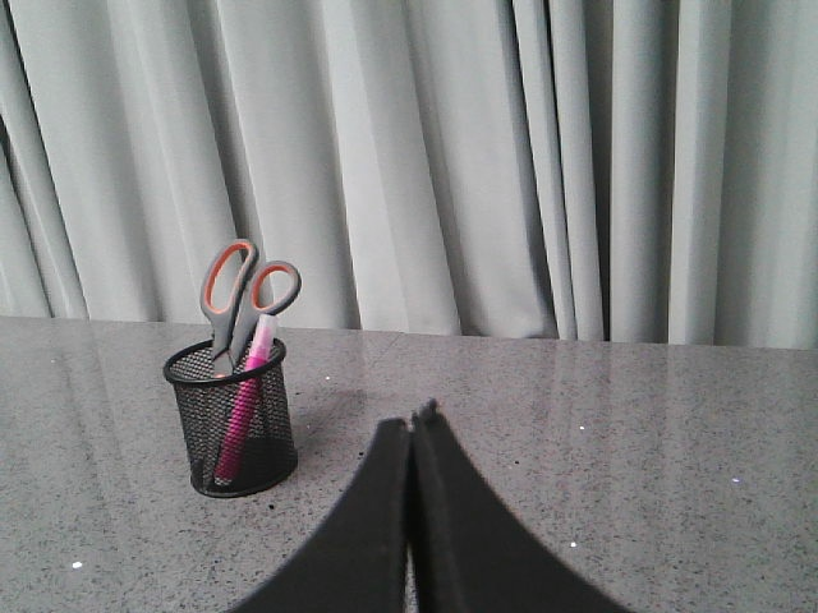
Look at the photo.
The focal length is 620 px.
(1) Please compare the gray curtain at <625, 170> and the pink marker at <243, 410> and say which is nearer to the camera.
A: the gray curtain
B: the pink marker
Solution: B
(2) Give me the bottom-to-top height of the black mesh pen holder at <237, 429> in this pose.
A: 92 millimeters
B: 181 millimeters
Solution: A
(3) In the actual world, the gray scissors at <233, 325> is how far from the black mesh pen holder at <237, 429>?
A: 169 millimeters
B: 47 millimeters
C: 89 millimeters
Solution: C
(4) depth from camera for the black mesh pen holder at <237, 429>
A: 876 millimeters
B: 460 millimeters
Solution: B
